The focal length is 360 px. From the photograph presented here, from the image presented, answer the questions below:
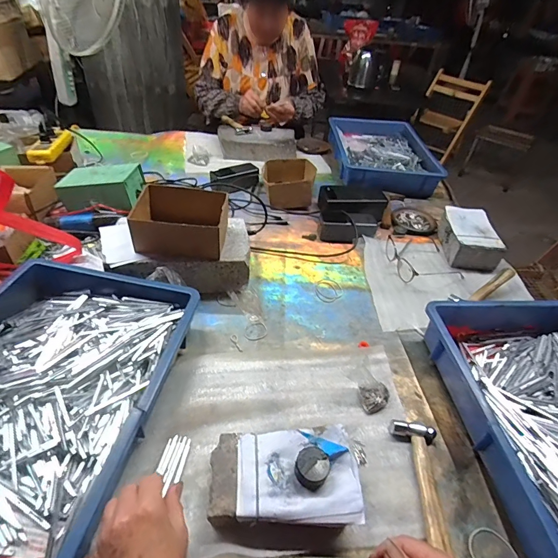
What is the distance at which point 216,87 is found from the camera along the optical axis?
1247mm

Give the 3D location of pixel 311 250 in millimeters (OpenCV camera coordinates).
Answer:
(72, -62, 788)

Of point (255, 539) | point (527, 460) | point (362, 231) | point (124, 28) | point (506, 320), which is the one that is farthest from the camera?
point (124, 28)

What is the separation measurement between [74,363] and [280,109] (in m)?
0.96

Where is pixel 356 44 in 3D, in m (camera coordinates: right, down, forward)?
(0.449, -1.357, 2.095)

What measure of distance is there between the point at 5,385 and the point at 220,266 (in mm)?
339

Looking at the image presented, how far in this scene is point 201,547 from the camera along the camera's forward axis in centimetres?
38.1

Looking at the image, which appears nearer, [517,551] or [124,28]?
[517,551]

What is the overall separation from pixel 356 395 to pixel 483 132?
1998mm

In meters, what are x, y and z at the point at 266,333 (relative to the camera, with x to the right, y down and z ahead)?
(-0.022, 0.093, 0.614)

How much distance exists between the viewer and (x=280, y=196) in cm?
89.1

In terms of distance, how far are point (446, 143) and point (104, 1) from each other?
1.81m

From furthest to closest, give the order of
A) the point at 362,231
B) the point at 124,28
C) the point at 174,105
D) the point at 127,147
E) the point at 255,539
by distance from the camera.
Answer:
the point at 174,105, the point at 124,28, the point at 127,147, the point at 362,231, the point at 255,539

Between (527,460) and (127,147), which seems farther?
(127,147)

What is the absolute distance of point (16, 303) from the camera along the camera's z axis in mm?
557

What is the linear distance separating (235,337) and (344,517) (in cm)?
30.1

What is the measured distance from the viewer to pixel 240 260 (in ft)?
2.09

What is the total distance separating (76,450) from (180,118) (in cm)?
175.0

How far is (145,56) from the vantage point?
1.52 m

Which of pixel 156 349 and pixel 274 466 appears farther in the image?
pixel 156 349

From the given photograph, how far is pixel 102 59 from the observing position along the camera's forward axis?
58.94 inches

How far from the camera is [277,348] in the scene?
588 millimetres

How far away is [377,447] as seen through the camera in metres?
0.48
